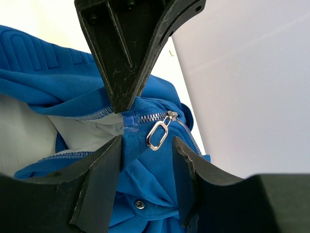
Q1. The metal snap button at (140, 204) is how far from the camera (cm)? Digits only.
A1. 25.2

Q2. The metal snap button at (140, 204) right of the gripper?
A2. No

